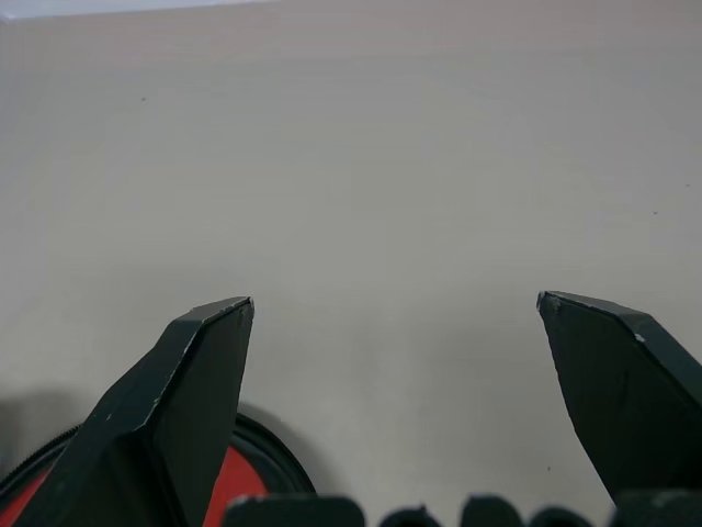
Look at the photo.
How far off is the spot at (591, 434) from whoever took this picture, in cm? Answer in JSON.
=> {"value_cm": 8.1}
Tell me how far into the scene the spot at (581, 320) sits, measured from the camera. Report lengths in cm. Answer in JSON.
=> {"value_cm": 8.4}
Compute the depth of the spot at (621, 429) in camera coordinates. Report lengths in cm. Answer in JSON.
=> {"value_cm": 7.3}
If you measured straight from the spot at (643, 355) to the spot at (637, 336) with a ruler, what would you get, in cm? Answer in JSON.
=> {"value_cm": 0.4}
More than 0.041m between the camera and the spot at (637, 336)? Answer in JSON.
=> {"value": true}
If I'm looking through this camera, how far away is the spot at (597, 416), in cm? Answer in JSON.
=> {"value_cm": 7.9}
